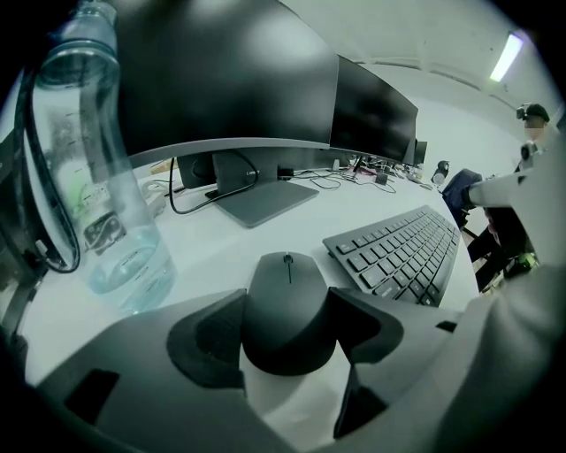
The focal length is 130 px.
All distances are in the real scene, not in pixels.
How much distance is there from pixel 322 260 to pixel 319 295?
0.213 ft

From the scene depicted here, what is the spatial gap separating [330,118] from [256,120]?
28.5 cm

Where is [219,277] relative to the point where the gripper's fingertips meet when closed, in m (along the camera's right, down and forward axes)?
(-0.076, 0.001, 0.015)

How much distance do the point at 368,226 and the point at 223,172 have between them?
272mm

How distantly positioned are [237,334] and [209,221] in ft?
0.594

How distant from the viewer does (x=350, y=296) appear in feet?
0.241

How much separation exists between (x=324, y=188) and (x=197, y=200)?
32.8cm

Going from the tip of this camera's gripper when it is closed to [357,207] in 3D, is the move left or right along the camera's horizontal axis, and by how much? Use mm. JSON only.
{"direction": "right", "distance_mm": 161}

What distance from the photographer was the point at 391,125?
17.65 inches

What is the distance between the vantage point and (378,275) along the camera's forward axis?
0.355 ft

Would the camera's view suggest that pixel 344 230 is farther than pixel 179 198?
No

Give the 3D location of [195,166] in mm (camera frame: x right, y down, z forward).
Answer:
(-208, -137, 264)

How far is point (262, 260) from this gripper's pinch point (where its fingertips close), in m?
0.039

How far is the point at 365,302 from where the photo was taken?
64 mm

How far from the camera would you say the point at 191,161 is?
254 millimetres

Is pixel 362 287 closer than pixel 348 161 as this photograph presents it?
Yes

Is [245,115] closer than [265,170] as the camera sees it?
Yes

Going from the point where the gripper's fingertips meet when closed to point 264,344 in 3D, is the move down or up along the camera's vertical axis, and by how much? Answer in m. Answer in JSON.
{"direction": "down", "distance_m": 0.018}

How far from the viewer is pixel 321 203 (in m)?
0.290

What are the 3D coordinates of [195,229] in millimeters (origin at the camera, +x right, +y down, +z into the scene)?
(-137, 7, 183)

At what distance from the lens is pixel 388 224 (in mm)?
178

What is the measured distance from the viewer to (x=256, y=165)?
296 mm

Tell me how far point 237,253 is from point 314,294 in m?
0.103

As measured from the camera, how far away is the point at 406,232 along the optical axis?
16.6 cm

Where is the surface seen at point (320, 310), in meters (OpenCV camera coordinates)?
(0.025, 0.059, 0.082)

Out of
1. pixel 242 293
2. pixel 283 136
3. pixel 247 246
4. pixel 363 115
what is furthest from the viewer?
pixel 363 115

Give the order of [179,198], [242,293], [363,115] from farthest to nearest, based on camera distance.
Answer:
[363,115], [179,198], [242,293]
